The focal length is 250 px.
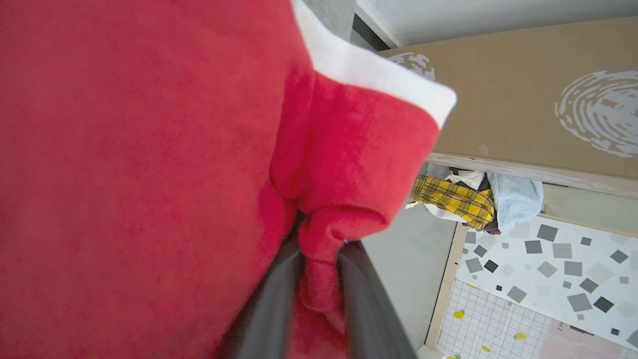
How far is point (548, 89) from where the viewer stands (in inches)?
13.68

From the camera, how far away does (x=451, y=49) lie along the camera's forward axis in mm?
460

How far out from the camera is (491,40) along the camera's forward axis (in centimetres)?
41.2

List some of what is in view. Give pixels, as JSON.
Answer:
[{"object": "garment", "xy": [125, 149]}]

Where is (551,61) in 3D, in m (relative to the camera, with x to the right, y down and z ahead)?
(0.344, -0.172, 0.347)

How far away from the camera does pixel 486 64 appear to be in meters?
0.42

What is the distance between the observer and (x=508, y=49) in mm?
392

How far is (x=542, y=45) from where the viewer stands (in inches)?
14.01

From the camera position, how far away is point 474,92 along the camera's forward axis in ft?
1.40

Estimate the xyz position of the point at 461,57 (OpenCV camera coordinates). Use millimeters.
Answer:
(264, -222, 446)

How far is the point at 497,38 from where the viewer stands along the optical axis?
0.41 meters
